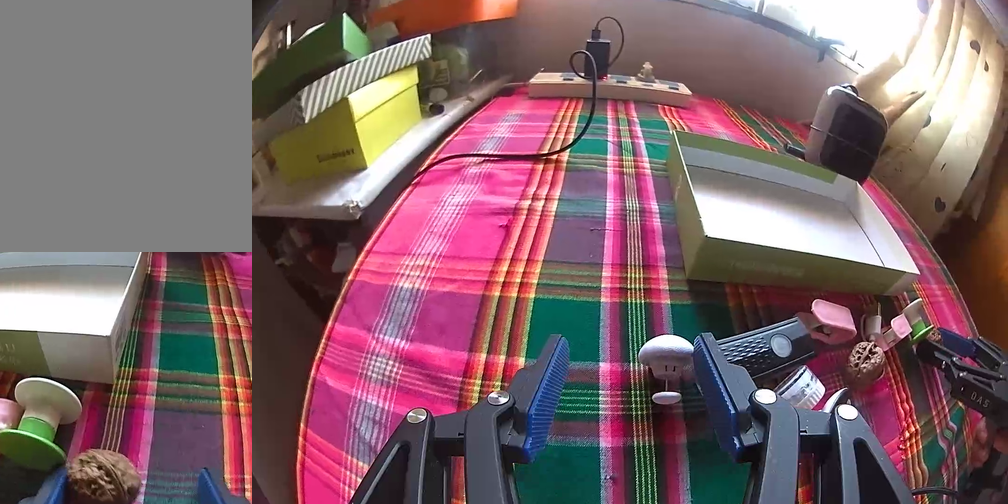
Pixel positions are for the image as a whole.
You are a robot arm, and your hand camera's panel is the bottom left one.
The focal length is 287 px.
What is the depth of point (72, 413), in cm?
13.2
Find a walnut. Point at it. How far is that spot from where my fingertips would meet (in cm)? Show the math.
Where the fingertips would meet: pixel (134, 478), depth ~ 12.9 cm
Walnut: pixel (104, 483), depth ~ 10.4 cm
Ahead = object depth - fingertip depth = 10.4 - 12.9 = -2.5 cm
Right of the fingertips ~ -1.1 cm
Down from the fingertips ~ -0.5 cm
Distance = sqrt(ahead**2 + right**2 + down**2) = sqrt((-2.5)**2 + (-1.1)**2 + (-0.5)**2) = 2.8 cm
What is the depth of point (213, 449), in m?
0.136
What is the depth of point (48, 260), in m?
0.252
